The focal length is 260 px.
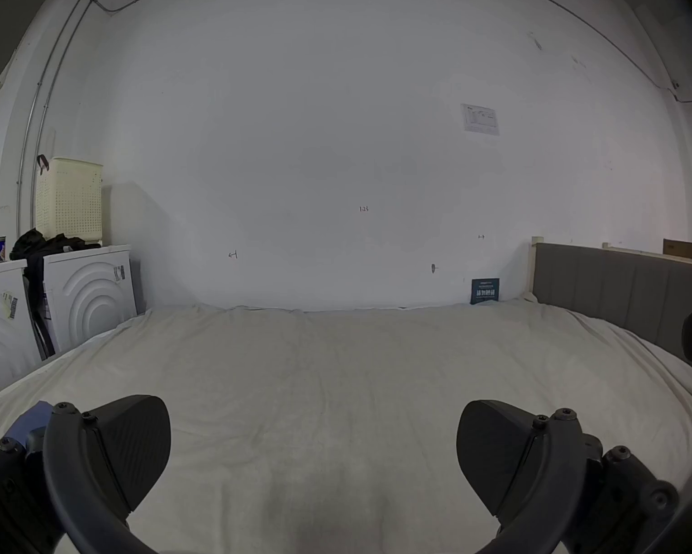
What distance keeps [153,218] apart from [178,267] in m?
0.326

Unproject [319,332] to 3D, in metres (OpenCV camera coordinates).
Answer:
(-0.089, 0.191, 0.863)

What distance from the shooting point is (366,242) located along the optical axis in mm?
1190

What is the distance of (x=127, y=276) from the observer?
3.346ft

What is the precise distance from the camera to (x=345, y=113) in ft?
3.552

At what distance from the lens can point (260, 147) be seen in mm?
1095

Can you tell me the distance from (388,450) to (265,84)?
1509 millimetres

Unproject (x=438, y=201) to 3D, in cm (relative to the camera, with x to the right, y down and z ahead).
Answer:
(45.4, -36.0, 117.1)

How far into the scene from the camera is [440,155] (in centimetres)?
113.4

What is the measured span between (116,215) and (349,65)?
5.213 ft

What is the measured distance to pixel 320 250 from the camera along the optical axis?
1.188 metres

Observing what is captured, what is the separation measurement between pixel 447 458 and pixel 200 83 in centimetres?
179.0

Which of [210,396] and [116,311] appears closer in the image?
[210,396]

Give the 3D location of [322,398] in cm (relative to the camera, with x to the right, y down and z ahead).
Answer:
(-4.5, 25.4, 49.8)

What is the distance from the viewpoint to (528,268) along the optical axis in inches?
47.29

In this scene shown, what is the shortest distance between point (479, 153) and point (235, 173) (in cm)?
124.3

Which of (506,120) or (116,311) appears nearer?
(116,311)

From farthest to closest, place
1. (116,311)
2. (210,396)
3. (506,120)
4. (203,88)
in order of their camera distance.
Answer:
(506,120)
(203,88)
(116,311)
(210,396)

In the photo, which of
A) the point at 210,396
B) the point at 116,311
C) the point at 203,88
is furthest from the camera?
the point at 203,88

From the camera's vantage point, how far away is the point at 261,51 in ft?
3.238

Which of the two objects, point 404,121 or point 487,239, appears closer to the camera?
point 404,121

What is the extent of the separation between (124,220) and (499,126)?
222.0 cm

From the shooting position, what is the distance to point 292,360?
0.661 m
